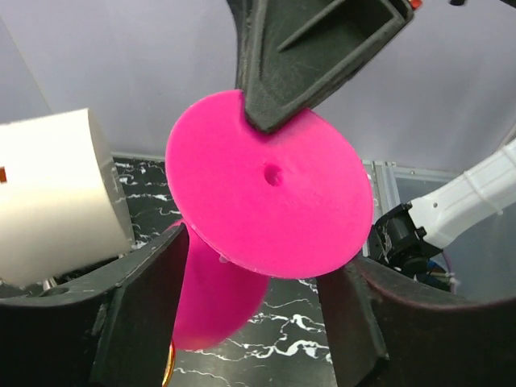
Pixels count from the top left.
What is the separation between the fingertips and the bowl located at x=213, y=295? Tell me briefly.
approx 4.8 cm
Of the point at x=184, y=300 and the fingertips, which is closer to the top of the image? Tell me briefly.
The fingertips are nearer the top of the image than the point at x=184, y=300.
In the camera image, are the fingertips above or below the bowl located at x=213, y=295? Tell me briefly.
In the camera image, the fingertips are above the bowl located at x=213, y=295.
